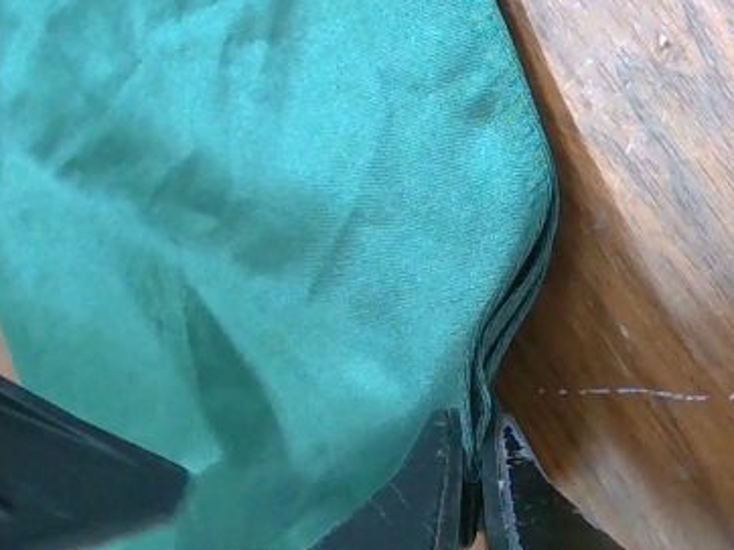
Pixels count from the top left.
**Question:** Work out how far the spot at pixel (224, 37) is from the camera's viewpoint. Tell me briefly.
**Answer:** Depth: 8.8 inches.

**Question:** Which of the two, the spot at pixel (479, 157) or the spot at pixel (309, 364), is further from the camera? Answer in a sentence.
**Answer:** The spot at pixel (309, 364) is the more distant one.

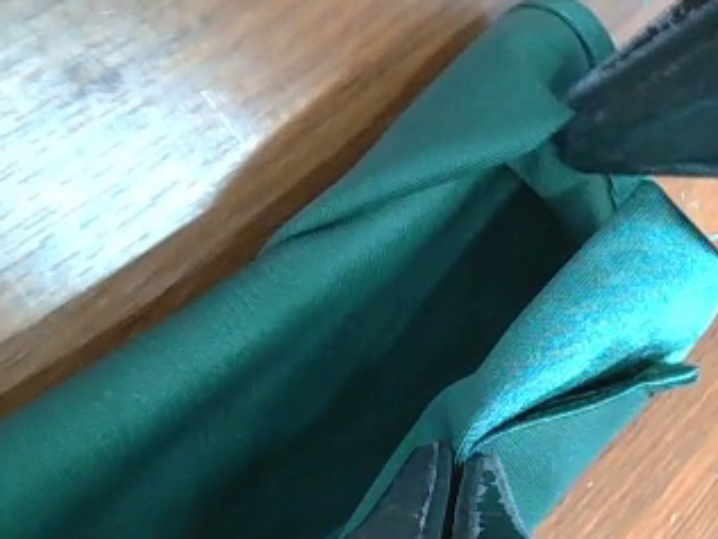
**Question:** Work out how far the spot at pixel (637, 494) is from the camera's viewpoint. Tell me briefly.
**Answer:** Depth: 9.7 inches.

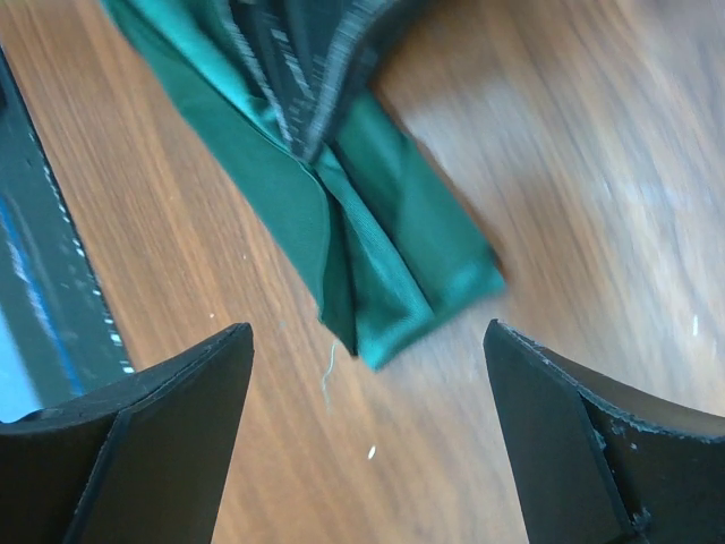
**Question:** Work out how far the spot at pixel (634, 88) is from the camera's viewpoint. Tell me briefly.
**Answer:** Depth: 7.2 inches.

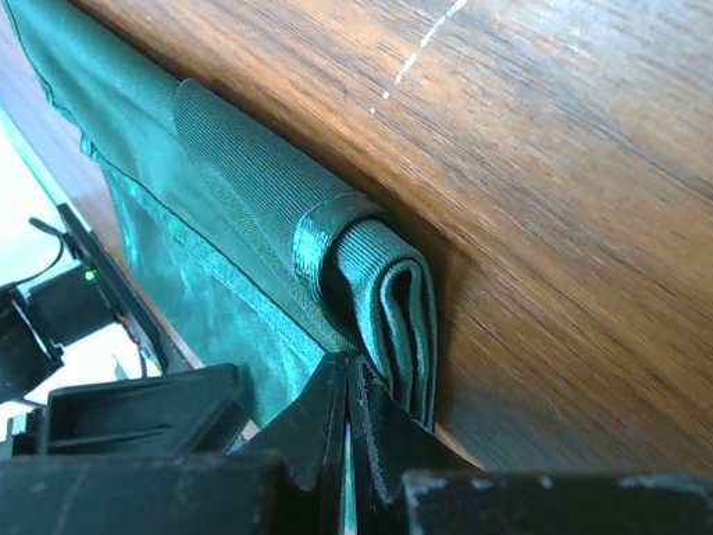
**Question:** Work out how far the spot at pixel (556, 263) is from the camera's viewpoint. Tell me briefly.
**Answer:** Depth: 3.2 inches.

